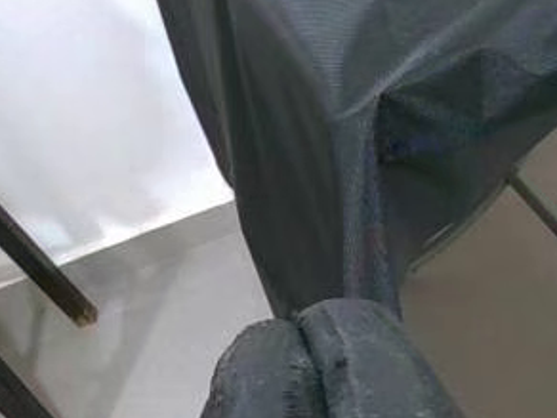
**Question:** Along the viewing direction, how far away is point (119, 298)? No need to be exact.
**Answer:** 1181 mm

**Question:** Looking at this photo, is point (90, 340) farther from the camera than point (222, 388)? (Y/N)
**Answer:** Y

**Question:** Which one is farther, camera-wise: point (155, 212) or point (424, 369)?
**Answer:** Point (155, 212)

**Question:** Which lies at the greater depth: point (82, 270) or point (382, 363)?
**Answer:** Point (82, 270)

